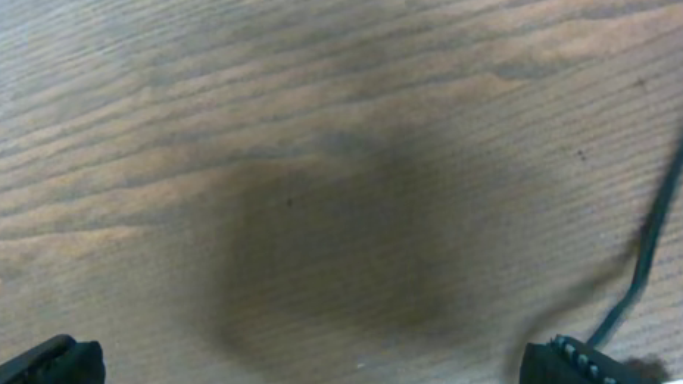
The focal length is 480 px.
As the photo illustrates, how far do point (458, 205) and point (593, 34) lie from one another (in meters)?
0.092

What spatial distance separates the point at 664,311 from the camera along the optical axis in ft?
0.560

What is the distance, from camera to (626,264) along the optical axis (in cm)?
17.7

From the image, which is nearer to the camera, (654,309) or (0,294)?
(654,309)

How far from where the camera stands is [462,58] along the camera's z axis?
0.209 metres

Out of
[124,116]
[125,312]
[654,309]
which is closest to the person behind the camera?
[654,309]

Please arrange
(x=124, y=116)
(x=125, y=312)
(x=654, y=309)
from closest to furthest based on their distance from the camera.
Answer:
1. (x=654, y=309)
2. (x=125, y=312)
3. (x=124, y=116)

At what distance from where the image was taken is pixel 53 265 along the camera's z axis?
210mm

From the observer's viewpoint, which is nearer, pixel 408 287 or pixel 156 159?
pixel 408 287

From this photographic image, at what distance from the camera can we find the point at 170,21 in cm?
23.9

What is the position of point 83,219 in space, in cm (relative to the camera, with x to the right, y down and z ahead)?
(-12.0, 1.3, 21.4)

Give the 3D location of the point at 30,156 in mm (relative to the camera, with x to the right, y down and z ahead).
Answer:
(-155, -18, 228)

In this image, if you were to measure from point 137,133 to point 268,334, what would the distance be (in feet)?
0.376

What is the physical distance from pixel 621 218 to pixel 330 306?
0.114 m

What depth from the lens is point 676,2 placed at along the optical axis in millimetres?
202

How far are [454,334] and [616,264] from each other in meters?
0.063

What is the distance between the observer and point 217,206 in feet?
0.677

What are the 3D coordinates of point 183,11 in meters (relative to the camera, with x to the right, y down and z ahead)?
(-0.081, -0.092, 0.239)

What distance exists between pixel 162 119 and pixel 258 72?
51 millimetres

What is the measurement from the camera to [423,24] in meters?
0.216

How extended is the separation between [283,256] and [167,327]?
0.187 feet

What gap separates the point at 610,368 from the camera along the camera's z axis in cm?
8.0

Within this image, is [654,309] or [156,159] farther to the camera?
[156,159]
